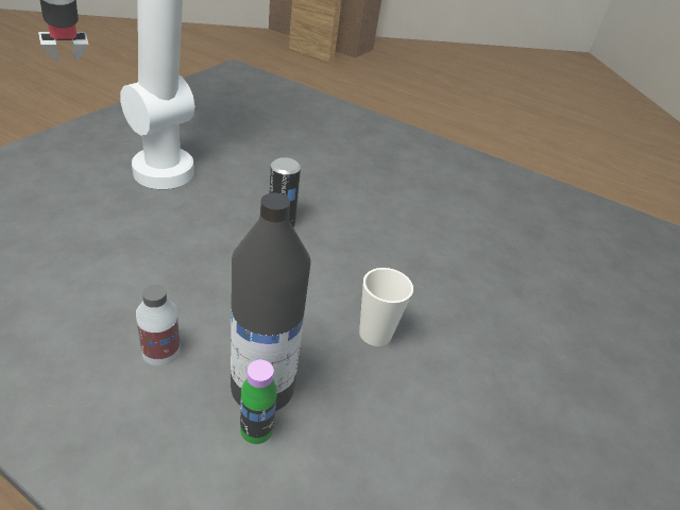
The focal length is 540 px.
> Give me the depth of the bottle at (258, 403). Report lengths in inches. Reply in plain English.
The depth is 25 inches.
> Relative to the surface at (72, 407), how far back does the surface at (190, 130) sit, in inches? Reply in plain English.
The surface at (190, 130) is 23 inches farther back.
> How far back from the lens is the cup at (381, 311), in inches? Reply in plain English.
I'd estimate 31 inches.
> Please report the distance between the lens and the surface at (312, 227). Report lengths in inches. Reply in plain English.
I'd say 41 inches.
